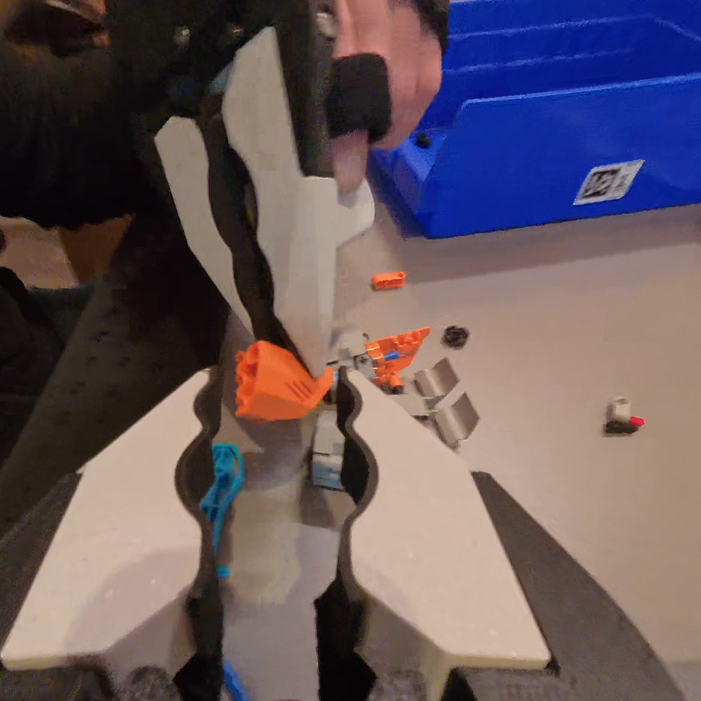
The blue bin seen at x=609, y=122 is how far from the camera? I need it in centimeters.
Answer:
38.3cm
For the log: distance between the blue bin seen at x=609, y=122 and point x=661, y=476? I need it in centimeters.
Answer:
24.1cm
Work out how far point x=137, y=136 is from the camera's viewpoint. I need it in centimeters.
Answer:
19.1cm
